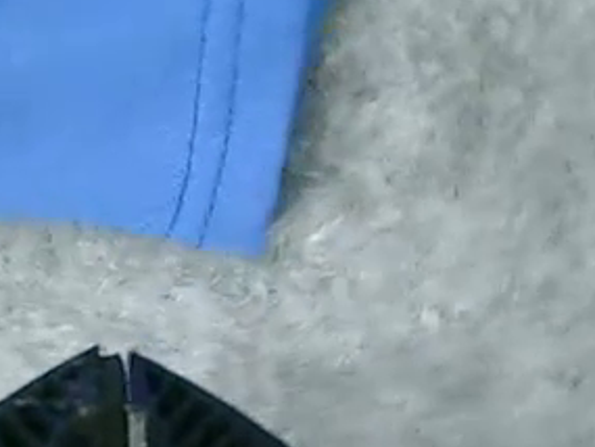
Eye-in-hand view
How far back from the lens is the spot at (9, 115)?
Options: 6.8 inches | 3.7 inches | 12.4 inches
6.8 inches
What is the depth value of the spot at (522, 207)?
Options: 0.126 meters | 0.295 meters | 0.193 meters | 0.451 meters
0.193 meters
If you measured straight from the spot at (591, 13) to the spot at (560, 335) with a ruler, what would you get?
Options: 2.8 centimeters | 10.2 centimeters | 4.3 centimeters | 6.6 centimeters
6.6 centimeters
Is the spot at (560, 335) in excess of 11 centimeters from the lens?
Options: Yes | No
Yes
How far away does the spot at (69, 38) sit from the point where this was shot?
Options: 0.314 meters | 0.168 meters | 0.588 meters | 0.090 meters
0.168 meters
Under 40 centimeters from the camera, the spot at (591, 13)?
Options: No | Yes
Yes
